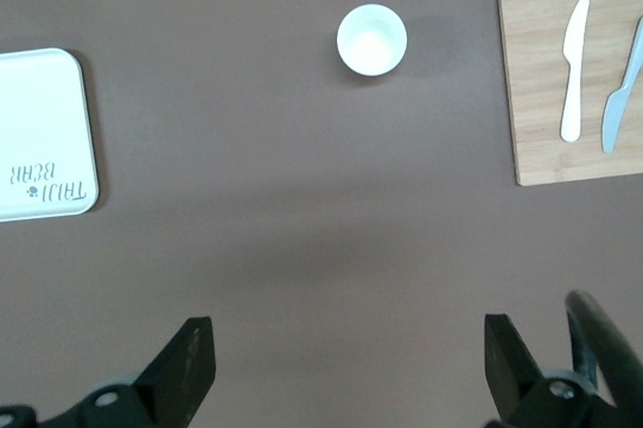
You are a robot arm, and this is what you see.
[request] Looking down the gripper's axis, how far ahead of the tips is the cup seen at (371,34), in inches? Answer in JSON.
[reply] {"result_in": 15.1}
